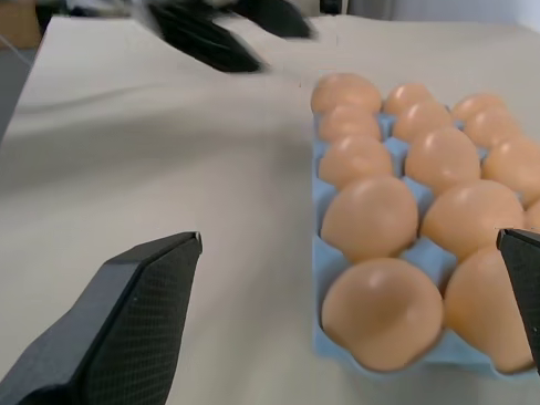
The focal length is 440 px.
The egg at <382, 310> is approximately 3.9 cm in width.
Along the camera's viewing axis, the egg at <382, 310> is 14.7 cm out.
